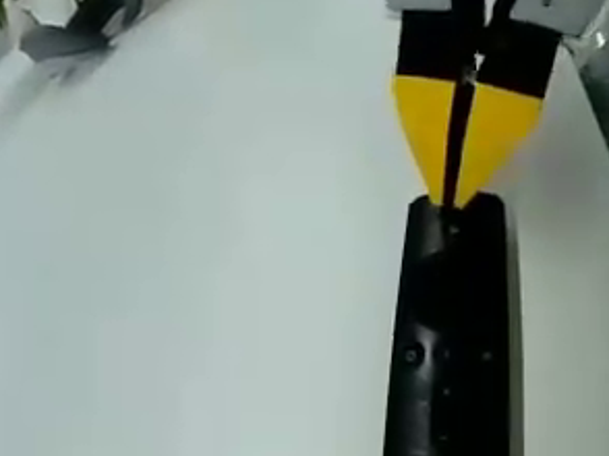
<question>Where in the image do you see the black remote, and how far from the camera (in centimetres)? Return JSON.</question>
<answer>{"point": [444, 415], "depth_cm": 11.3}</answer>
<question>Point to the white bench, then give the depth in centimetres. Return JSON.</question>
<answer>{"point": [137, 353], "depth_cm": 18.6}</answer>
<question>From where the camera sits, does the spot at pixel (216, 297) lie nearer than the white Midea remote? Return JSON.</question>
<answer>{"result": null}</answer>
